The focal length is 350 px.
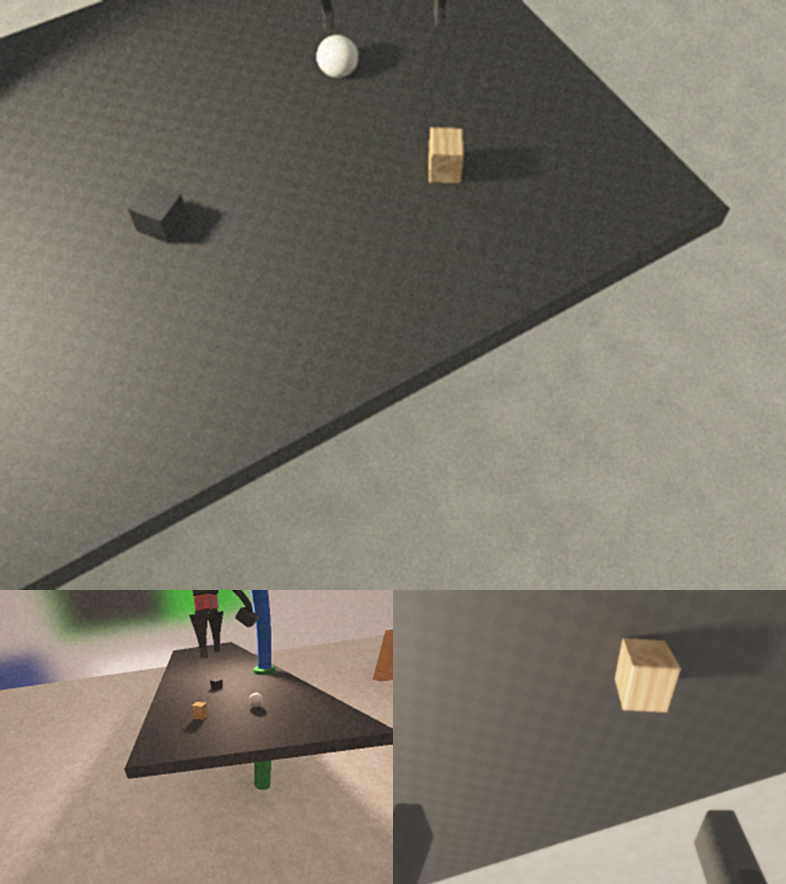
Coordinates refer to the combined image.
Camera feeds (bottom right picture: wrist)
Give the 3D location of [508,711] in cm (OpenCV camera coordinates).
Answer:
(-6.4, -2.0, 26.4)

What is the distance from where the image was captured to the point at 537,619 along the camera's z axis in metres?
0.220

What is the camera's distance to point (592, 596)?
0.214 m

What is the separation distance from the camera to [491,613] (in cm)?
21.5

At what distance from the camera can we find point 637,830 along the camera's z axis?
1.449m

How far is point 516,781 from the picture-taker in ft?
1.027

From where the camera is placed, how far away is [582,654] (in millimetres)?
238

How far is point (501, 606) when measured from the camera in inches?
8.38

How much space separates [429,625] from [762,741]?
0.271 m

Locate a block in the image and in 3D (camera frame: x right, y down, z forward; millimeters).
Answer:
(646, 675), at (32, -37, 207)

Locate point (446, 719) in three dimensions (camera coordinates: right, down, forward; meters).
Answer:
(-0.113, -0.014, 0.264)

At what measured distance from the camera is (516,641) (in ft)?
0.748
